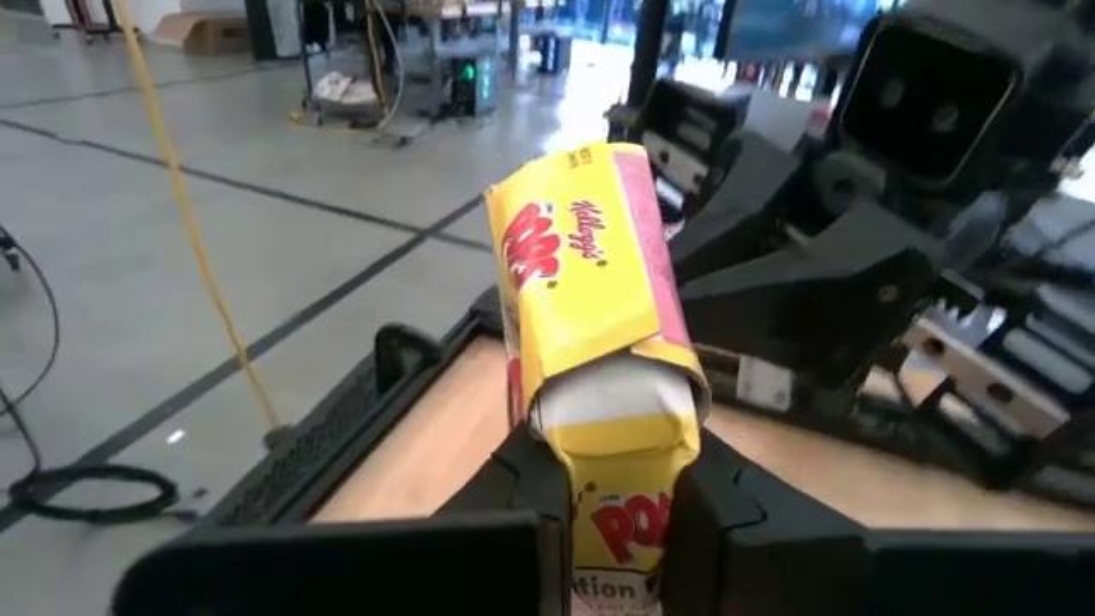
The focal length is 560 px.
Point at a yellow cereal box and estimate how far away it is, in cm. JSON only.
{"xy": [609, 394], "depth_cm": 7.9}
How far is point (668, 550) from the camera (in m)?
0.079
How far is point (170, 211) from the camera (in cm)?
274.5
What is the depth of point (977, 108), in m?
0.162
